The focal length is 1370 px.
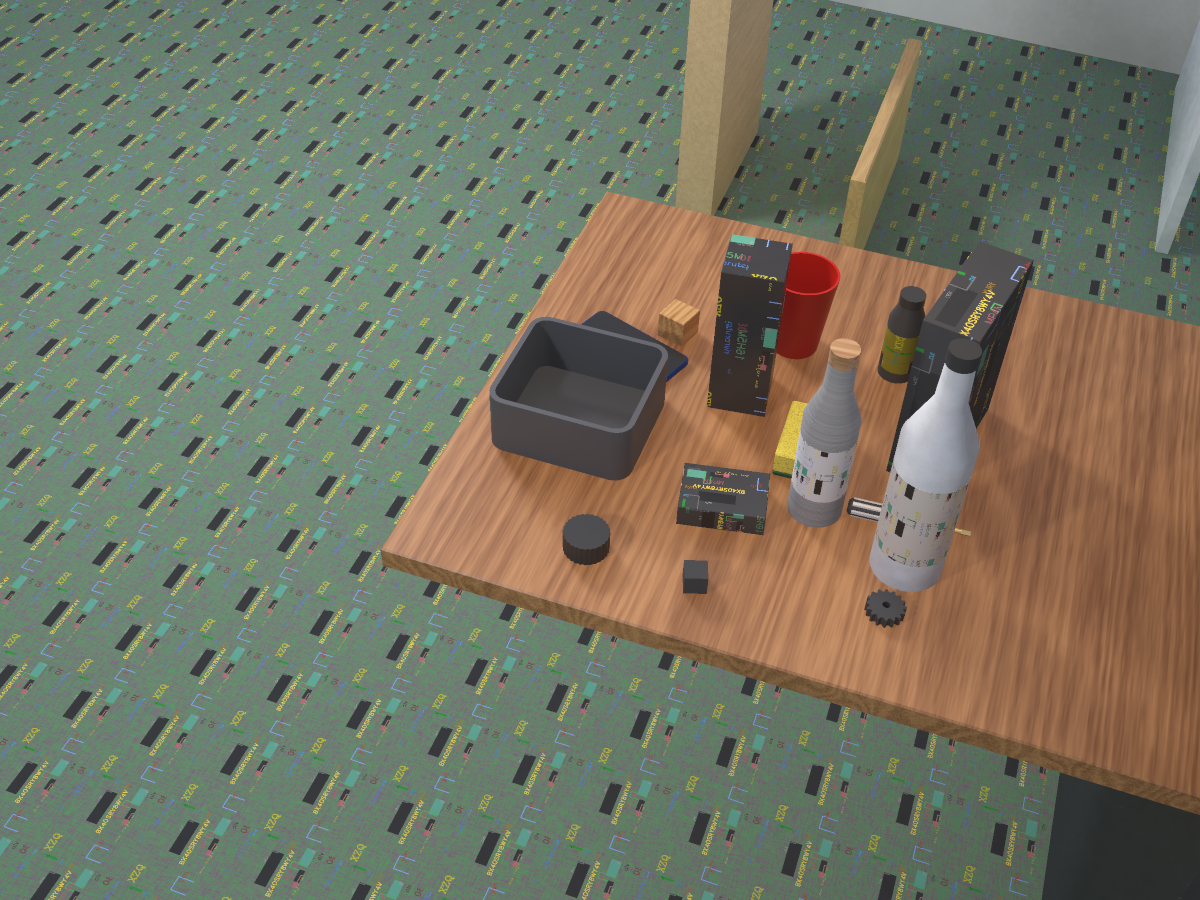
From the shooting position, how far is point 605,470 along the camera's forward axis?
1522 mm

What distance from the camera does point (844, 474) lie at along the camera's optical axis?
1437 millimetres

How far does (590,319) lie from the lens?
1.714 m

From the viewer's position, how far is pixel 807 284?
5.501 ft

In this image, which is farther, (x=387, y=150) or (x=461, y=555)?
(x=387, y=150)

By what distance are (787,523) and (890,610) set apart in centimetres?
15.7

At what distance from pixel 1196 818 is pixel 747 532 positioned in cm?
53.5

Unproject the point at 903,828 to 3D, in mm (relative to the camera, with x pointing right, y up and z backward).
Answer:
(499, -622, -2254)

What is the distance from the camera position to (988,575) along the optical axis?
4.741ft

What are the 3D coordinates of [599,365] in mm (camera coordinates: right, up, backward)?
(-1, 100, -1629)

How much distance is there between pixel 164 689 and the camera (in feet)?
7.920

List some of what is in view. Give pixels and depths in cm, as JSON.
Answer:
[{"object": "box", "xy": [723, 499], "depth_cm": 147.5}, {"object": "bottle", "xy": [902, 335], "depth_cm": 160.3}]

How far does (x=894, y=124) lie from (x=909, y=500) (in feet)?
7.008

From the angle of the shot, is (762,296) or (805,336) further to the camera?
(805,336)

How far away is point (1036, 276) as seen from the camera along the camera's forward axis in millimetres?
3306

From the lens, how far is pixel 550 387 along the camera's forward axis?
1632mm

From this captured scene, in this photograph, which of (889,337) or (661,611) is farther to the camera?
(889,337)

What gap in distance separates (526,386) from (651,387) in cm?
17.8
